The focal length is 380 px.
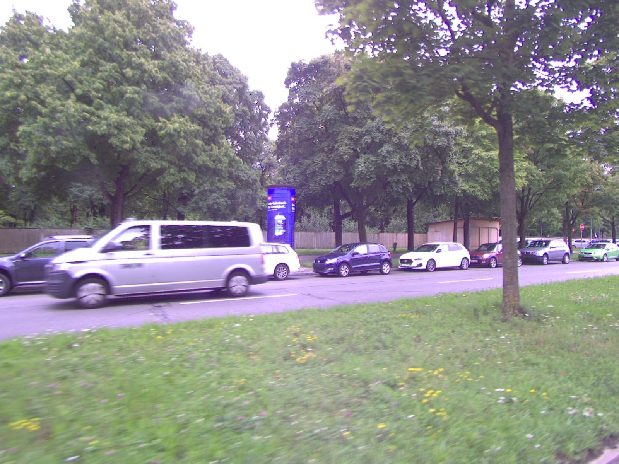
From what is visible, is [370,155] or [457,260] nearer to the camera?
[370,155]

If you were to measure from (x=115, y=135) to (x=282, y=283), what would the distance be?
8990mm

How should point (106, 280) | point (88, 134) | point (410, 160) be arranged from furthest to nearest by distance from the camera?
1. point (410, 160)
2. point (88, 134)
3. point (106, 280)

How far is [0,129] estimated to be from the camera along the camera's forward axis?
653 inches

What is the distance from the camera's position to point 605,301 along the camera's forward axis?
7.85 m

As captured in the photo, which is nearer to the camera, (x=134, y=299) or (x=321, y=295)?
(x=134, y=299)

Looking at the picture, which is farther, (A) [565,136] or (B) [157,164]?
(B) [157,164]

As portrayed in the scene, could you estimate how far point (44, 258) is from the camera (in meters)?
10.8

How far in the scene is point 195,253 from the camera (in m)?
9.34

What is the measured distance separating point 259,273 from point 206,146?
1049 centimetres

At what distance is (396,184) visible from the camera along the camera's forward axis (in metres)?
26.1

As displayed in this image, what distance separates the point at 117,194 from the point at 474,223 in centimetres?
4051

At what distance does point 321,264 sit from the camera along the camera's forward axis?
16311 millimetres

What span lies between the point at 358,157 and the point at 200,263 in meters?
11.2

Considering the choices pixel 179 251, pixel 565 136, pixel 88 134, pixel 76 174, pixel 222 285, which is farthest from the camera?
pixel 76 174

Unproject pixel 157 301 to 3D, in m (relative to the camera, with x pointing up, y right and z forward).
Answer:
(-1.57, -3.57, 8.78)

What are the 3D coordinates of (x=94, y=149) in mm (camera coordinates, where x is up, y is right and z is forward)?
(3546, -9575, 16683)

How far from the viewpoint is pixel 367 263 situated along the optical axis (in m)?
17.3

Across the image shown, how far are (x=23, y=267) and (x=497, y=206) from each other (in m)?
12.0

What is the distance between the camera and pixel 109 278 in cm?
825

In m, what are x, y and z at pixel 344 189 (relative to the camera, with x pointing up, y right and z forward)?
(2.95, 2.50, 27.47)

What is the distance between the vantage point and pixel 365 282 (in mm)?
12832

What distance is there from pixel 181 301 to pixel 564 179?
29088 mm
